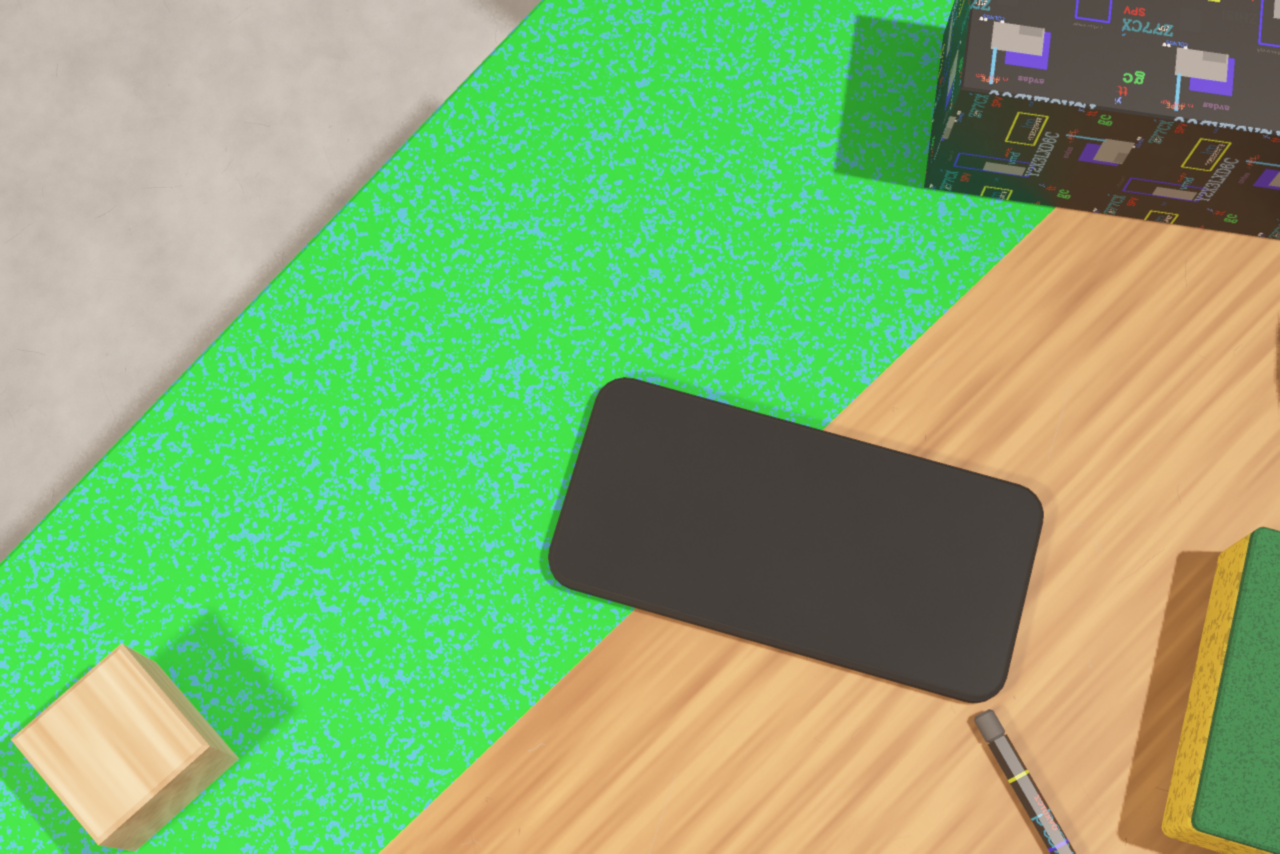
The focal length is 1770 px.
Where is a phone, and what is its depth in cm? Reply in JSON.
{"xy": [798, 539], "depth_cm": 57.8}
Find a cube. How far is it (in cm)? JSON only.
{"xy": [124, 750], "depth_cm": 52.6}
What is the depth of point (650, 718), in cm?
57.0
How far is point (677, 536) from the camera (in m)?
0.578
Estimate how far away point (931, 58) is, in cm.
63.5
